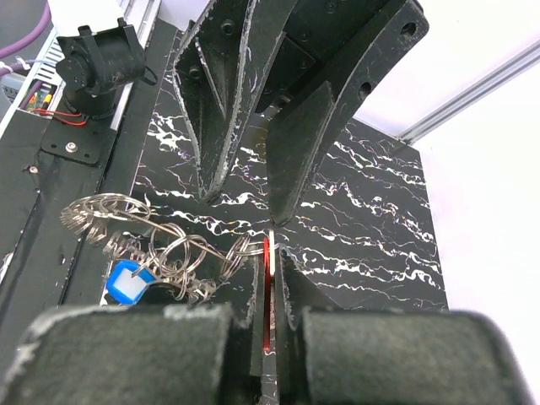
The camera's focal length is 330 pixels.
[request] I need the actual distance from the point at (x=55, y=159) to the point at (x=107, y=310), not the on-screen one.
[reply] About 49.2 centimeters, straight-line.
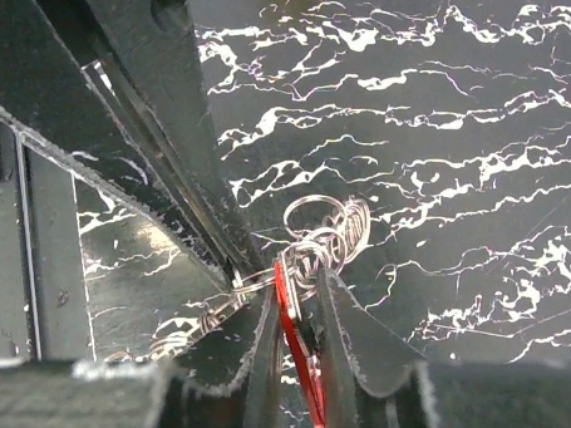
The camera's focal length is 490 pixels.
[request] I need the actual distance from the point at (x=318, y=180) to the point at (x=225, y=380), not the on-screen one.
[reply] About 39.1 centimeters, straight-line.
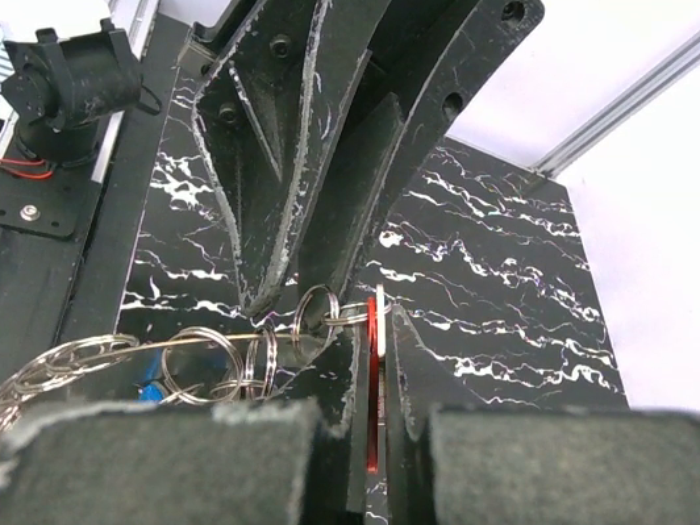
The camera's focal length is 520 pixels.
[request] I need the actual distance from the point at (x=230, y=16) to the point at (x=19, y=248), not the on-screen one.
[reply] About 37.9 centimeters, straight-line.
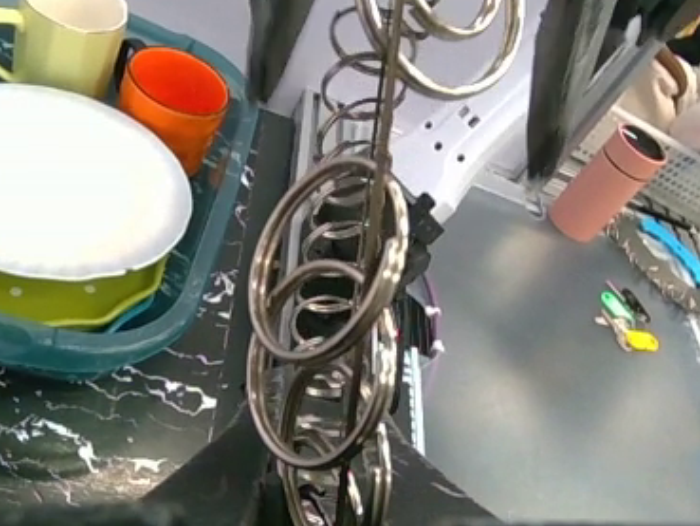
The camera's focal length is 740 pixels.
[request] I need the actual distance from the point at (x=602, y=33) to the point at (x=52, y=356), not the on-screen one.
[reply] About 36.2 centimeters, straight-line.
